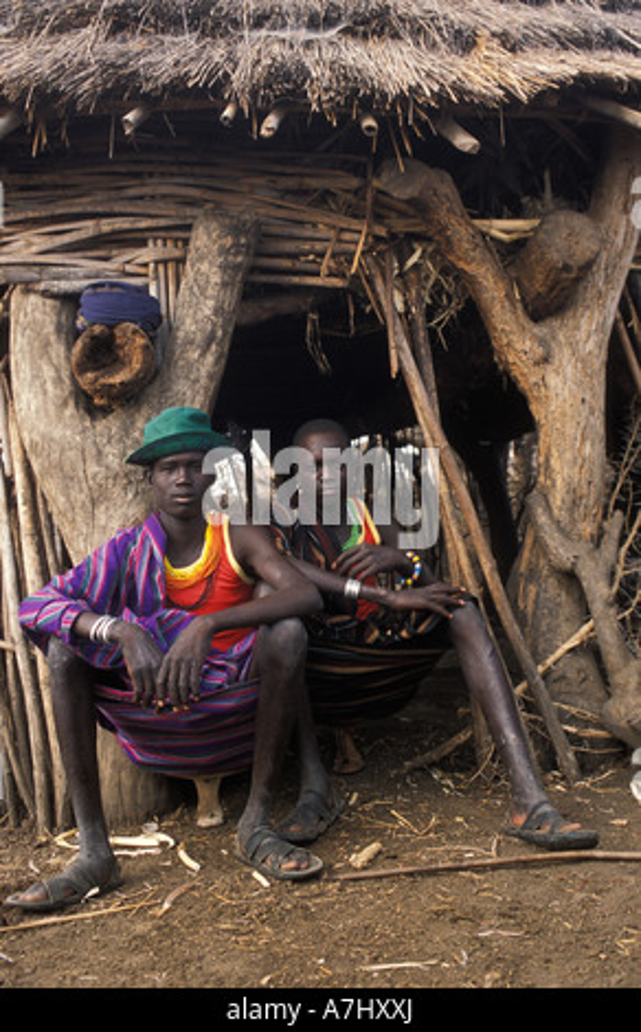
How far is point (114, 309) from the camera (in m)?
3.617
